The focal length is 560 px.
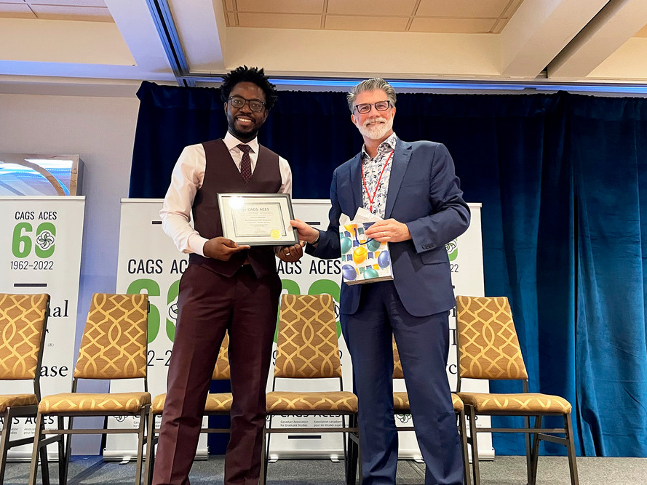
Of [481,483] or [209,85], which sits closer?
[481,483]

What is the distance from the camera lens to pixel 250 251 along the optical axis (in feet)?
6.90

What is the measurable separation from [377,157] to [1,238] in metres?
3.06

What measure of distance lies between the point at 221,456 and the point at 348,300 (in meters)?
2.47

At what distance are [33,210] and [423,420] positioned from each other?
334 cm

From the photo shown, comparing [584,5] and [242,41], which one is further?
[242,41]

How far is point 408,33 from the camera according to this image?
470cm

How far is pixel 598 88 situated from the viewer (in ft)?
16.2

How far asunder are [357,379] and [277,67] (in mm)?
3128

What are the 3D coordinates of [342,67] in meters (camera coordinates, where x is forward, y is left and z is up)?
(4.60, -0.16, 1.44)

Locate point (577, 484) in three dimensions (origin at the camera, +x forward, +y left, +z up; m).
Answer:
(2.80, -1.27, -1.21)

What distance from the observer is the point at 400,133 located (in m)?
4.86

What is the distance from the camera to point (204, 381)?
6.77 ft

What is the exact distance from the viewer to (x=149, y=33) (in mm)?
3919

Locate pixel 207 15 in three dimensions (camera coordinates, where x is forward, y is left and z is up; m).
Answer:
(3.79, 0.79, 1.55)

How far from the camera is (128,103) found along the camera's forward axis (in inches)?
192

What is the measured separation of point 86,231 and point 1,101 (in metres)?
1.39

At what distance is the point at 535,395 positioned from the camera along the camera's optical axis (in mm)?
3000

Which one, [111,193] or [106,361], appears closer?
[106,361]

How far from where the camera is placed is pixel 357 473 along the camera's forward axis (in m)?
3.69

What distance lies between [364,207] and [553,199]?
3061 mm
